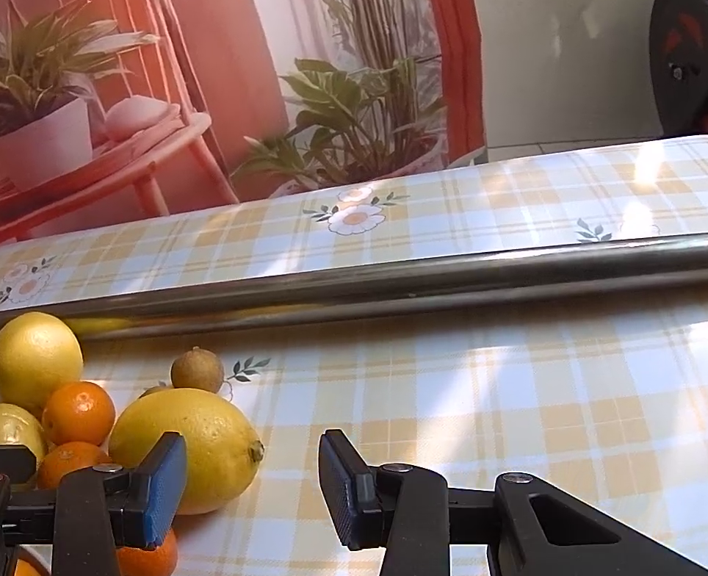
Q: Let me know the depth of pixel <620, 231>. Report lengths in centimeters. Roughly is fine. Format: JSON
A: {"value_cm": 32}
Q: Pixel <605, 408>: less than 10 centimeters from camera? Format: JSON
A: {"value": false}
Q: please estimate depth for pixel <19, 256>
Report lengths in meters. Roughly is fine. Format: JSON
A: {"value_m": 0.44}
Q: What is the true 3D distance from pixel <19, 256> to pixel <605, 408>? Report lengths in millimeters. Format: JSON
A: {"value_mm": 481}
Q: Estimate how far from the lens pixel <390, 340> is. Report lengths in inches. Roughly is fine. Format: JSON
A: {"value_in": 11}
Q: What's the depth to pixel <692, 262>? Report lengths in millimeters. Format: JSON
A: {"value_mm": 254}
